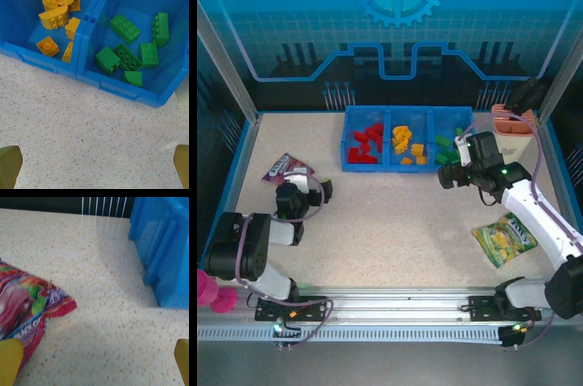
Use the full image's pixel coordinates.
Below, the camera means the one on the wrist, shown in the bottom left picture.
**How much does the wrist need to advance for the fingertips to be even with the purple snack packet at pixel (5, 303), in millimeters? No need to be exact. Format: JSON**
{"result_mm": 58}

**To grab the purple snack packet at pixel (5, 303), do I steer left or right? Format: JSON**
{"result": "left"}

